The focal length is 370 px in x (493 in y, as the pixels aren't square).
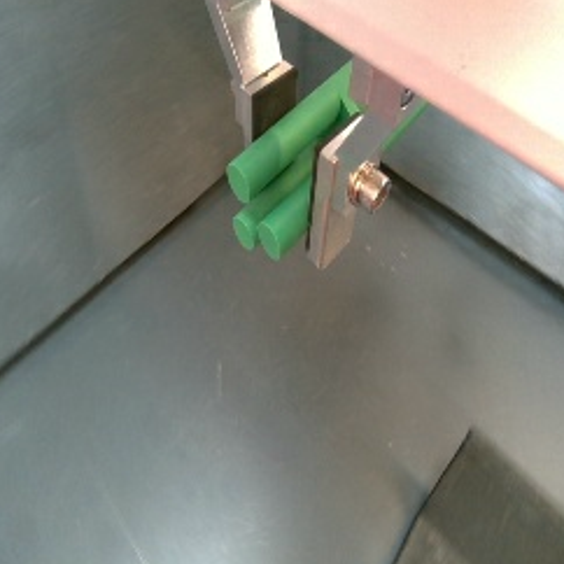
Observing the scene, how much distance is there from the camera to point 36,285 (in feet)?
0.704

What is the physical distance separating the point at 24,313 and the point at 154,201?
0.312 ft

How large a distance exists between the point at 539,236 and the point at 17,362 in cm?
33.3

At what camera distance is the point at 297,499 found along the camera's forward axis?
0.183m

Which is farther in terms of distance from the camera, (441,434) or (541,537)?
(441,434)

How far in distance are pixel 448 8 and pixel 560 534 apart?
0.526ft

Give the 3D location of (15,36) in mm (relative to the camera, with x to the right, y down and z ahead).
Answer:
(-154, -106, 206)

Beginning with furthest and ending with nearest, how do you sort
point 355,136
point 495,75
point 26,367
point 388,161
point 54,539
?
1. point 388,161
2. point 26,367
3. point 54,539
4. point 355,136
5. point 495,75

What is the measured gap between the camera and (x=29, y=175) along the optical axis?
21.1 cm

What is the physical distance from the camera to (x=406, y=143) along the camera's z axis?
0.909ft

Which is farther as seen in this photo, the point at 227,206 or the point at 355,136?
the point at 227,206

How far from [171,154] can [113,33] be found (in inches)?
2.61

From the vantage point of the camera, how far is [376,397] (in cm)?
20.9

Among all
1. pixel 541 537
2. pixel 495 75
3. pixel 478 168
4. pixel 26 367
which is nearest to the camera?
pixel 495 75

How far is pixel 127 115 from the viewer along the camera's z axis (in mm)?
240

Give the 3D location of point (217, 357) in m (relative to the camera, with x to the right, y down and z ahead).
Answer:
(-0.039, 0.034, 0.219)

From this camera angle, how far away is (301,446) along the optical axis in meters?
0.196

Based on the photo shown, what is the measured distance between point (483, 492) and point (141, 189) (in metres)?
0.235

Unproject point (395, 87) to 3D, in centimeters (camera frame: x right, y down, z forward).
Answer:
(3.1, -4.0, 10.1)

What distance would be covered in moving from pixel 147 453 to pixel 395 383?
5.56 inches

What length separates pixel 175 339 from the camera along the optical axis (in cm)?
22.5

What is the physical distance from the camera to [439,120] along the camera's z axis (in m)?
0.266

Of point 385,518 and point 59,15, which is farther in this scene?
point 59,15
